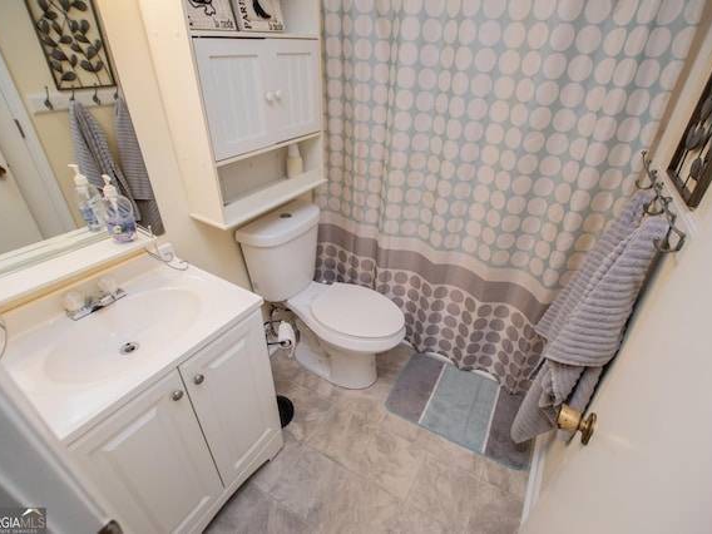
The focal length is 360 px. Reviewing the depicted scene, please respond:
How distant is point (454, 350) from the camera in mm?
1907

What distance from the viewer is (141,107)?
1117 millimetres

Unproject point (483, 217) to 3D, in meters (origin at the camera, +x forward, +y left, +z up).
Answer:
(1.51, -0.55, 0.21)

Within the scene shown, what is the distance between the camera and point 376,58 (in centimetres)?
145

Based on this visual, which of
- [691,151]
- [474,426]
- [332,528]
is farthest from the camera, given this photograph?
[474,426]

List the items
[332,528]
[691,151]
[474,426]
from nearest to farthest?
[691,151], [332,528], [474,426]

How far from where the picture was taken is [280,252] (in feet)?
5.11

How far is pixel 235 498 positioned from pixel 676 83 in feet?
6.77

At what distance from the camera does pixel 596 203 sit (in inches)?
50.0

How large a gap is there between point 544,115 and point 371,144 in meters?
0.71

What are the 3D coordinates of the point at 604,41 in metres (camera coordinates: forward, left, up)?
(1.07, -0.77, 0.69)

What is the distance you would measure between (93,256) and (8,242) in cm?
19

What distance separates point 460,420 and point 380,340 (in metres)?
0.58

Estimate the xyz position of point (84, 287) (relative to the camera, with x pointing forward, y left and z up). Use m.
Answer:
(1.12, 0.82, -0.06)

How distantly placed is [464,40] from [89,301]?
1.50 m

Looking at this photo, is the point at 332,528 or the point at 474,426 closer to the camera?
the point at 332,528

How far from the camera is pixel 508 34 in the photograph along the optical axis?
119 cm

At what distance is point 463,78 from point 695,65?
2.21 ft

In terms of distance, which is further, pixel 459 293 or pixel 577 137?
pixel 459 293

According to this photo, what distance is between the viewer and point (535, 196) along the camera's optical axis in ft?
4.51

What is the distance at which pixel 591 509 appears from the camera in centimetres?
54

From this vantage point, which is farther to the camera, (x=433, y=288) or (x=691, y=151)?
(x=433, y=288)

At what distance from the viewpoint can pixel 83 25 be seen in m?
0.97
